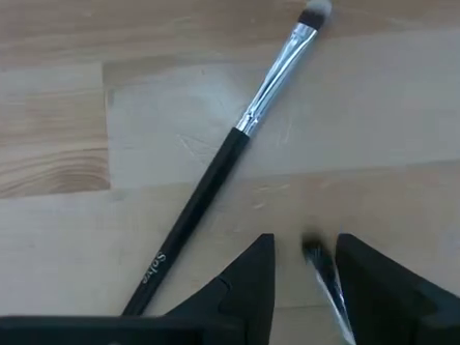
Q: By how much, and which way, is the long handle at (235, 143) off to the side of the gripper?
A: 2.3 cm left to line up with the long handle at (235, 143).
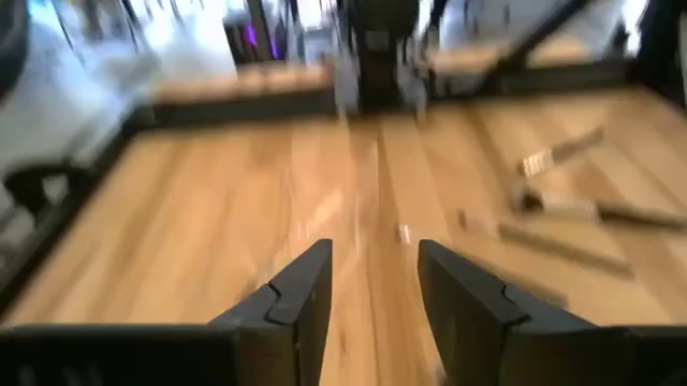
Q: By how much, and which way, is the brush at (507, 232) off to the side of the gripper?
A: 13.8 cm right to line up with the brush at (507, 232).
